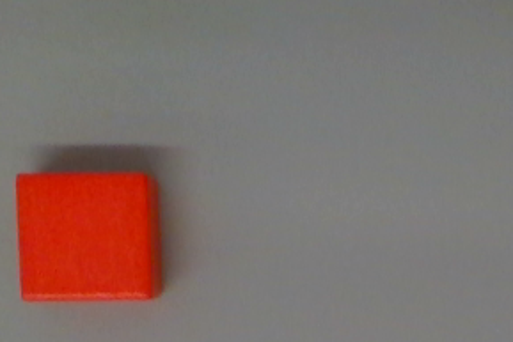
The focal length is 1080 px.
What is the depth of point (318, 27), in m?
0.395
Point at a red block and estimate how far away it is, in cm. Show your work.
Position in the image: (89, 238)
Opposite edges: (17, 237), (161, 235)
Size in the image = √((161 − 17)² + (237 − 235)²) = 144 px
Physical size ≈ 4.8 cm
Depth = focal length × physical size / size in the image = 1080 × 4.8 / 144 = 36.0 cm
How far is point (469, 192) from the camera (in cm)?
40.2
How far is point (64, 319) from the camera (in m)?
0.398
